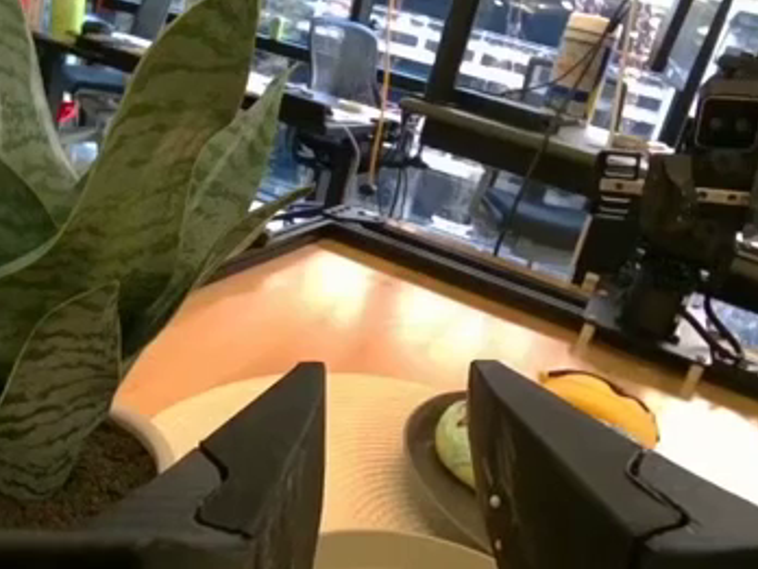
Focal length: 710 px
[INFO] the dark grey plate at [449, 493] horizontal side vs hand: right
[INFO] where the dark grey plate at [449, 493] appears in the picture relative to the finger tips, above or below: below
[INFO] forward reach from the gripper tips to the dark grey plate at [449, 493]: 246 millimetres
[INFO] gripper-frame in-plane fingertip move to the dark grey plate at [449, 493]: right by 55 millimetres, down by 206 millimetres
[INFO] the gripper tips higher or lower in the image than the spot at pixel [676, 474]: higher
